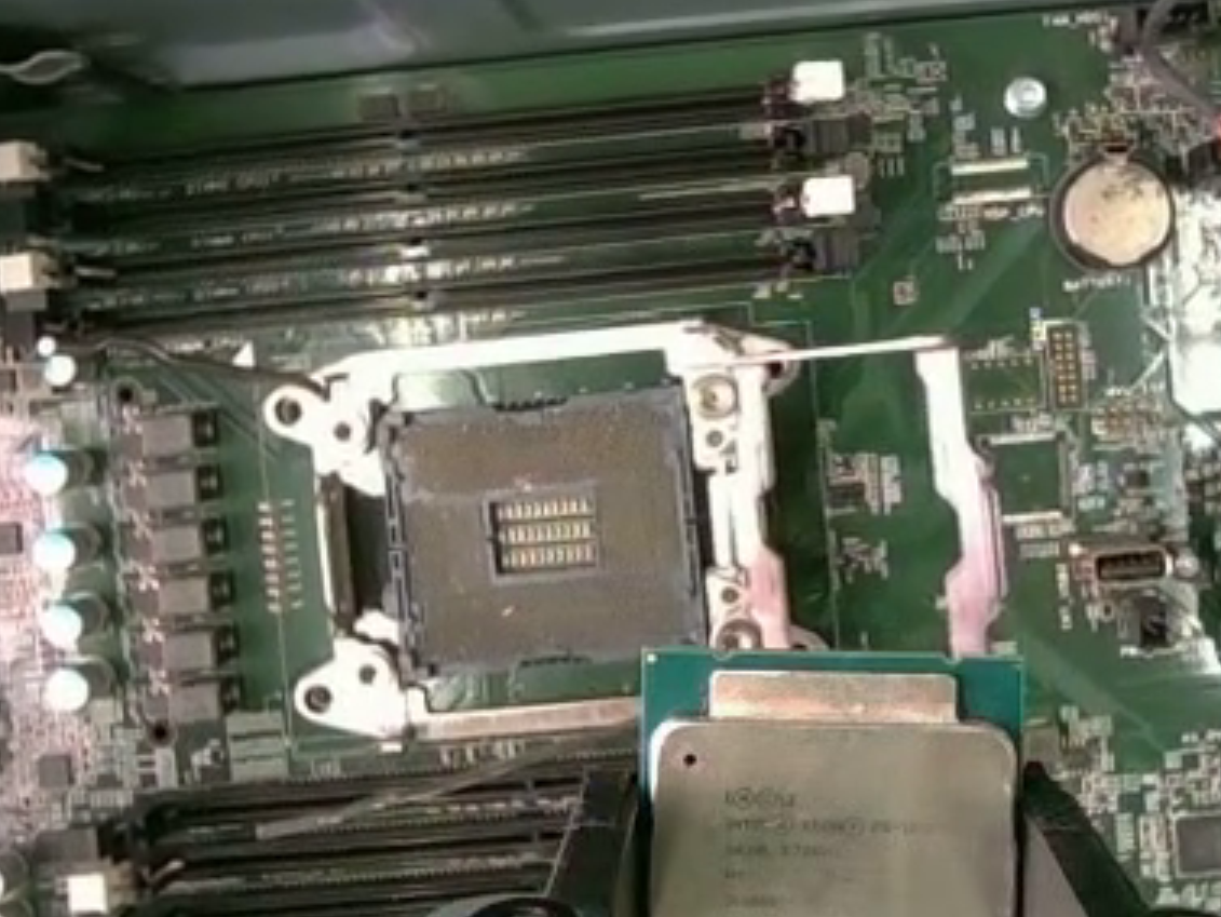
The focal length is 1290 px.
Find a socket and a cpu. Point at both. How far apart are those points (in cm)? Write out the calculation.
Socket: pixel (539, 536), depth ≈ 24.6 cm
Cpu: pixel (833, 876), depth ≈ 14.7 cm
Gap across the image ≈ 5.7 cm
Depth gap = 24.6 - 14.7 = 9.9 cm
Straight-line distance = √(gap across the image² + depth gap²) = √(5.7² + 9.9²) = 11.4 cm
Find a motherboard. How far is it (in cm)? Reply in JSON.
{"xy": [1025, 426], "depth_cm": 24.7}
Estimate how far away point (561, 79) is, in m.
0.25
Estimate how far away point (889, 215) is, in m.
0.25
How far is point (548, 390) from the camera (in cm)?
24.7
